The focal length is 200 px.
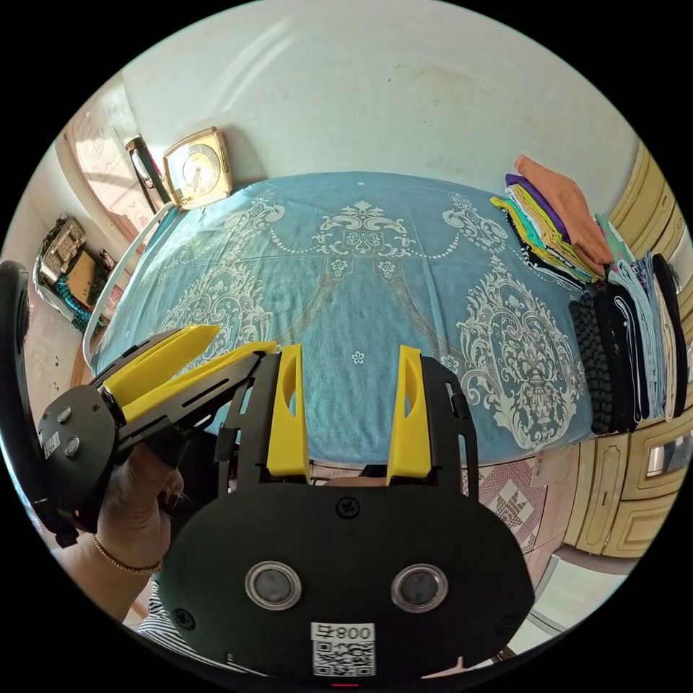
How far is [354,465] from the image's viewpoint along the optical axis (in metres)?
0.364

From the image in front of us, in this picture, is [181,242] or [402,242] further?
[181,242]

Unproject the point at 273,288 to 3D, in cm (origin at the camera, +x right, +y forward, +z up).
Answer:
(-21.2, 53.2, 17.8)

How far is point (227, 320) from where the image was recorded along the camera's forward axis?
50.1 centimetres

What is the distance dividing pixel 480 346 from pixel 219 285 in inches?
30.45

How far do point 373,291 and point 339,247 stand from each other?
202 millimetres

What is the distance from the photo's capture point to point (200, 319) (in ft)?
1.665

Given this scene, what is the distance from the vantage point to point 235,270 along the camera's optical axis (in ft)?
1.878

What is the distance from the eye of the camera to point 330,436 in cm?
38.3

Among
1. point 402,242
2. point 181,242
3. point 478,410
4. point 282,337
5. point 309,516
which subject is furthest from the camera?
point 181,242

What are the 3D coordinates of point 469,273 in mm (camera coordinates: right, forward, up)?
(362, 519, 233)

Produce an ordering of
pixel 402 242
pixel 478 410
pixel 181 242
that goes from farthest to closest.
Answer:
pixel 181 242, pixel 402 242, pixel 478 410

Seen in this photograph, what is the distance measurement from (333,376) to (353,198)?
2.338 ft

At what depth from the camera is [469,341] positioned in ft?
1.452

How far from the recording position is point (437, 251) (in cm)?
55.8

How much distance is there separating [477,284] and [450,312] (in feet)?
0.496

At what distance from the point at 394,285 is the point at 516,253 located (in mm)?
555

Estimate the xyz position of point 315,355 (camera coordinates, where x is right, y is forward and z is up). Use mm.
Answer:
(-73, 448, -8)

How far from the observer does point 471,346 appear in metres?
0.437

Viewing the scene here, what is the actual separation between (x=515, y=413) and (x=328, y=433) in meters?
0.429

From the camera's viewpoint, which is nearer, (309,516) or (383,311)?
(309,516)

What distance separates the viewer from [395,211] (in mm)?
640

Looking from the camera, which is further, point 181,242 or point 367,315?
point 181,242
